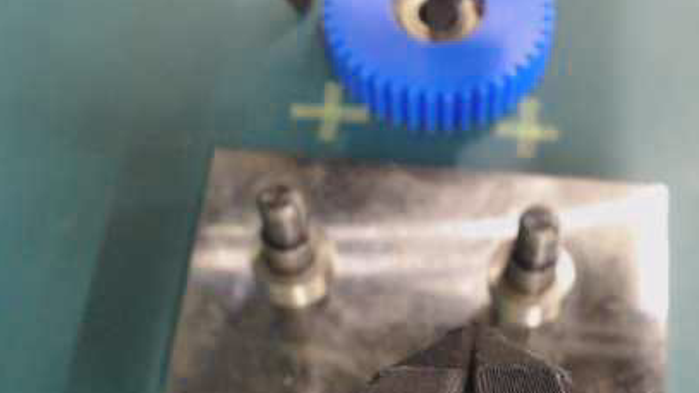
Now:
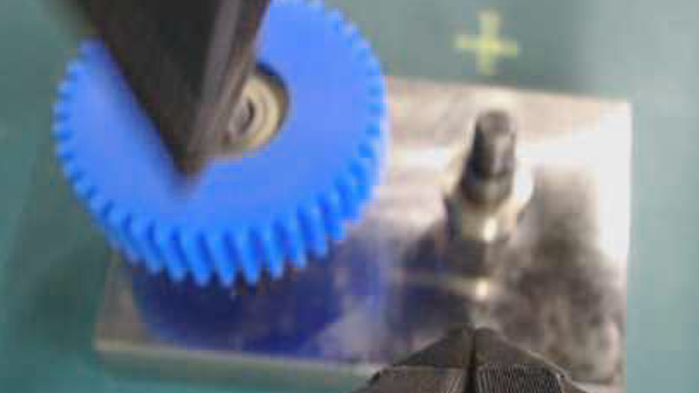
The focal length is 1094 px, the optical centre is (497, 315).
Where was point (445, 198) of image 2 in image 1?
[490, 286]
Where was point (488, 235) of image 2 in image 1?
[532, 322]
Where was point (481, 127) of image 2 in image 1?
[524, 223]
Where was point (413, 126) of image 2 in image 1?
[458, 214]
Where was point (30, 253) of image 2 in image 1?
[93, 340]
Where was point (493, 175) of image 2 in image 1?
[537, 267]
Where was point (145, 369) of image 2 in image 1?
out of view
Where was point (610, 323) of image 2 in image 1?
out of view
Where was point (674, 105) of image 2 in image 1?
out of view
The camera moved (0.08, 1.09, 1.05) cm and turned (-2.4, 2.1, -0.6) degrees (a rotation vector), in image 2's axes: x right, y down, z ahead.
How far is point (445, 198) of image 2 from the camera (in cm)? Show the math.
In image 1: (490, 286)
Lens distortion: small
Corrected for the turn = (490, 286) rotated by (2.4, -2.1, 0.6) degrees = (450, 240)
Parallax in y = 240 - 198 = 42 px
Pixels from centre = 240 - 315 = -75 px
Depth = (focal length · move down - pixels from centre · move ahead) / parallax = (1094 · 1.09 - (-75) · 1.05) / 42 = (1192.46 - (-78.75)) / 42 = 1271.21 / 42 = 30.3 cm
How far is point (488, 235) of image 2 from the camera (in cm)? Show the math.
In image 1: (532, 322)
Lens distortion: small
Corrected for the turn = (532, 322) rotated by (2.4, -2.1, 0.6) degrees = (492, 276)
Parallax in y = 276 - 235 = 41 px
Pixels from centre = 276 - 315 = -39 px
Depth = (focal length · move down - pixels from centre · move ahead) / parallax = (1094 · 1.09 - (-39) · 1.05) / 41 = (1192.46 - (-40.95)) / 41 = 1233.41 / 41 = 30.1 cm
